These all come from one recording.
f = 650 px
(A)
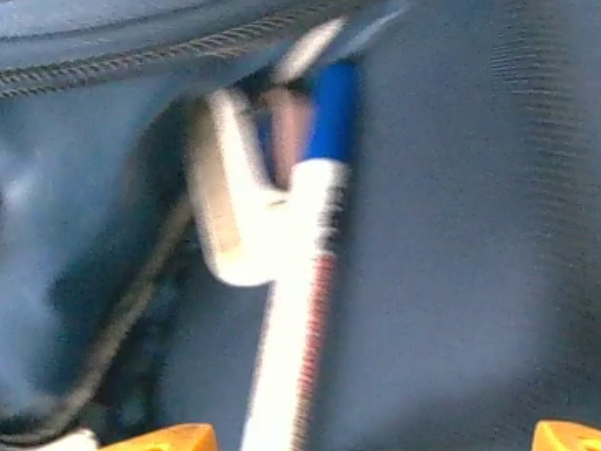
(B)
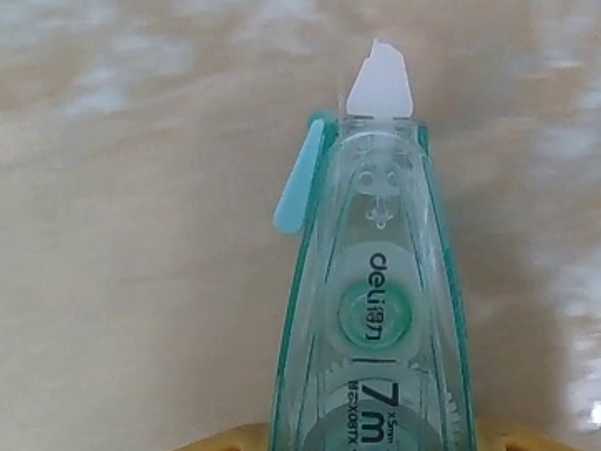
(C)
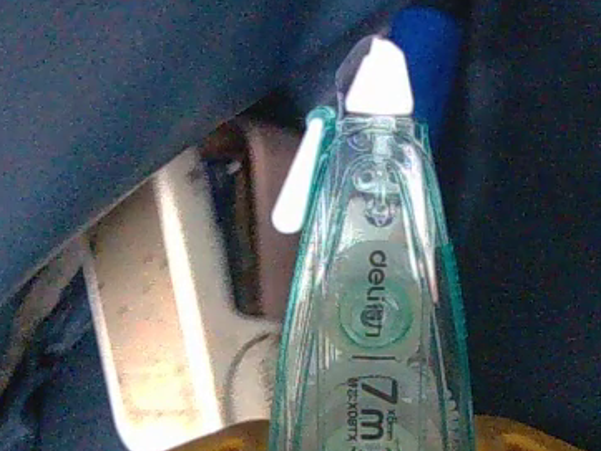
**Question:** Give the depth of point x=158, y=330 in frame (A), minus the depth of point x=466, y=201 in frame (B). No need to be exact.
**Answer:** 7 inches

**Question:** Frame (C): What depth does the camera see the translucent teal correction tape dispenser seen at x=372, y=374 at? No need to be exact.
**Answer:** roughly 3 inches

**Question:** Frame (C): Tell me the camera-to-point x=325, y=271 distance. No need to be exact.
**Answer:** roughly 3 inches

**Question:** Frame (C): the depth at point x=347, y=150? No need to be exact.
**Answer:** roughly 3 inches

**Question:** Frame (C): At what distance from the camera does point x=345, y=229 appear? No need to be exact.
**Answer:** roughly 3 inches

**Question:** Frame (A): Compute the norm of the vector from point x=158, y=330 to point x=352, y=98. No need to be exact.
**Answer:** roughly 5 inches

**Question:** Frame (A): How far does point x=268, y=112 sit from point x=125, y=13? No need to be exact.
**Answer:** roughly 4 inches

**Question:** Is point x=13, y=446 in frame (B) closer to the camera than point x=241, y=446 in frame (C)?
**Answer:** no

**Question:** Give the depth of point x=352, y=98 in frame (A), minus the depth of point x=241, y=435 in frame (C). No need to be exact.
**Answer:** 5 inches

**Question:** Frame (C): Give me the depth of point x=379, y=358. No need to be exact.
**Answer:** roughly 3 inches

